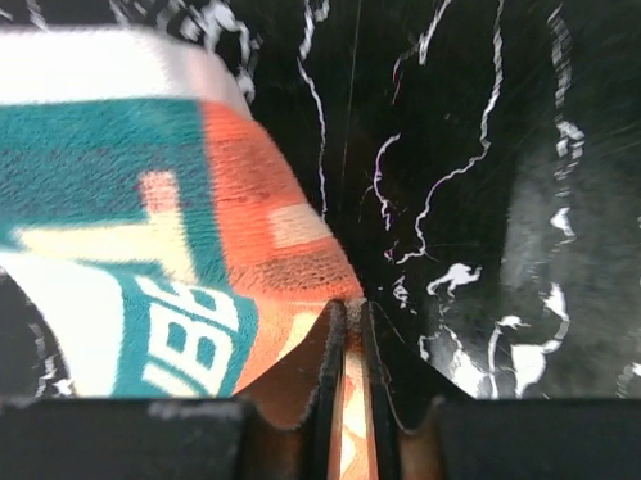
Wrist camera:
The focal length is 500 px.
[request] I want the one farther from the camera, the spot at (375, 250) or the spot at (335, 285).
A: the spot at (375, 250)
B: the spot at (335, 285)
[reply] A
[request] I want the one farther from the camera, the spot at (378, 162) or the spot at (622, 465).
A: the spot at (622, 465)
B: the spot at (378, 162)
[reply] B
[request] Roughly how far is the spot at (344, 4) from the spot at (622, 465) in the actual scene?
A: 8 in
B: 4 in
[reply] A
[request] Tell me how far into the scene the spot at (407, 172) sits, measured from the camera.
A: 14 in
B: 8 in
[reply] B
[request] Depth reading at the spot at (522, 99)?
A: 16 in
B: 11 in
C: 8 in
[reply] C
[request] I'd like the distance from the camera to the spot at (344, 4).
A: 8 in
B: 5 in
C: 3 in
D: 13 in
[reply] A
